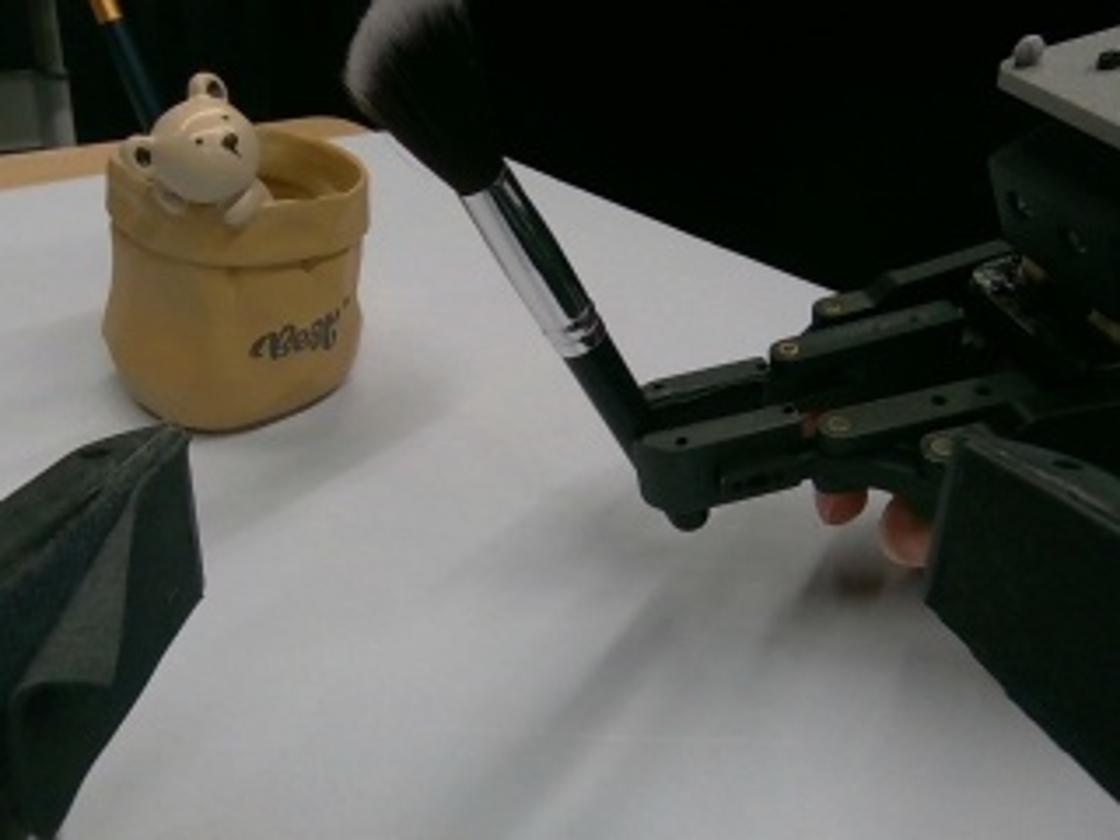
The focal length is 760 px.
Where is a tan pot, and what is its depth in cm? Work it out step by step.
Location: (232, 320)
Endpoints: (115, 275), (356, 281)
Size in pixels = √((356 - 115)² + (281 - 275)²) = 241 px
Physical size ≈ 7.3 cm
Distance = focal length × physical size / size in pixels = 760 × 7.3 / 241 = 23.0 cm
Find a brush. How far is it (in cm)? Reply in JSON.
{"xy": [414, 64], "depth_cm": 12.7}
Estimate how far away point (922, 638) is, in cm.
23.2
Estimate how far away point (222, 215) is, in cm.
20.6
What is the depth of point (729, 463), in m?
0.18
